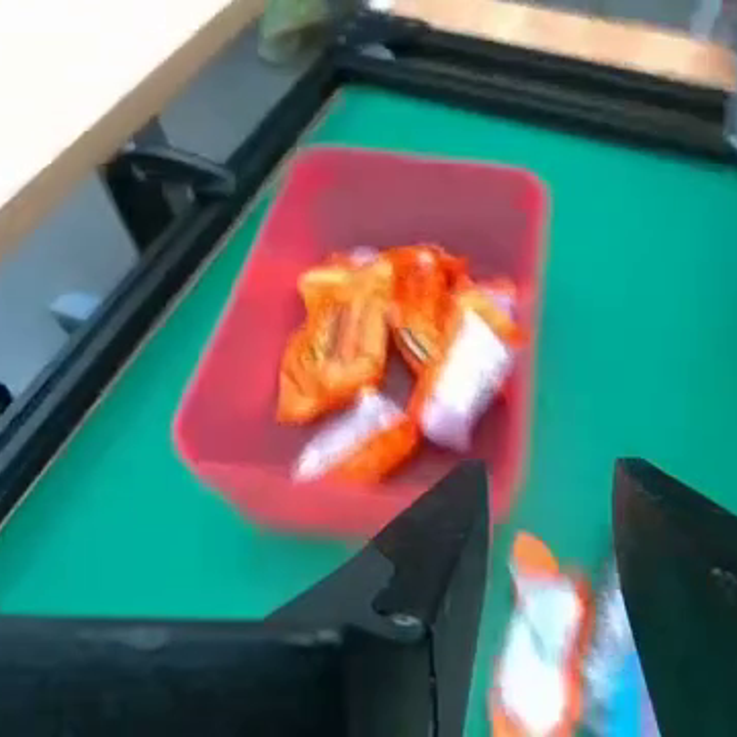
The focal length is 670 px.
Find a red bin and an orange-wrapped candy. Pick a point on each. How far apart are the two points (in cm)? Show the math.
Red bin: at (363, 197), depth: about 33.7 cm
Orange-wrapped candy: at (334, 355), depth: about 31.0 cm
Gap in the image plane: about 8.2 cm
Depth gap = 33.7 - 31.0 = 2.7 cm
Distance = sqrt(gap in the image plane^2 + depth gap^2) = sqrt(8.2^2 + 2.7^2) = 8.6 cm
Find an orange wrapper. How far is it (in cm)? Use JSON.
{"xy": [367, 441], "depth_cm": 27.5}
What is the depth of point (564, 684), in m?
0.230
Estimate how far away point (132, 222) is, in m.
0.387
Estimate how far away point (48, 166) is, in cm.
37.6
